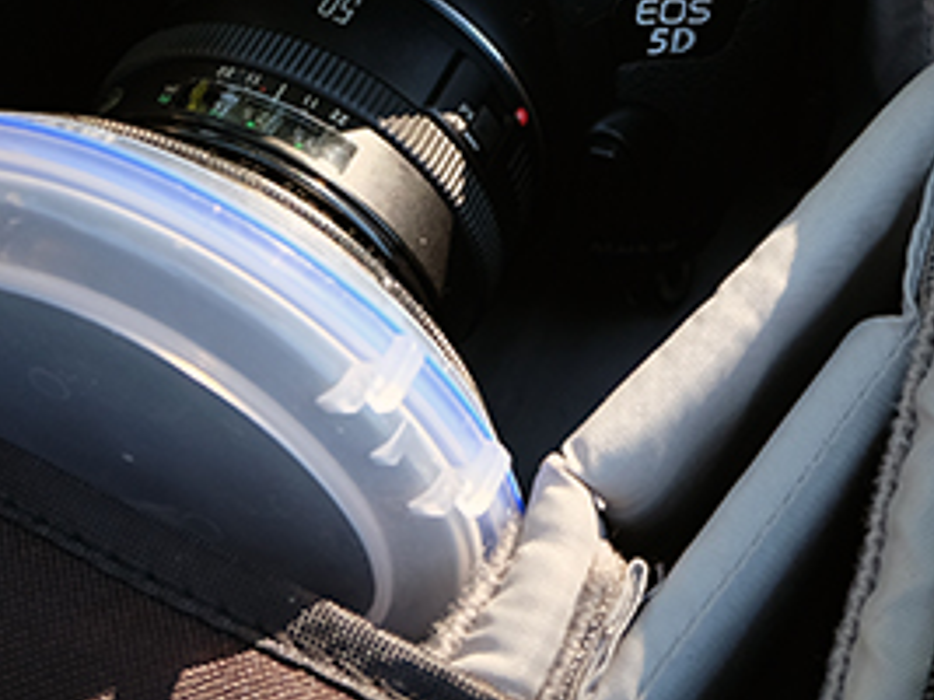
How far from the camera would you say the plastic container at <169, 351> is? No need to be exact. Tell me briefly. Estimated at 0.37 m.
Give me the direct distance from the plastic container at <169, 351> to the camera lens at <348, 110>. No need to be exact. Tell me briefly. approx 0.05 m
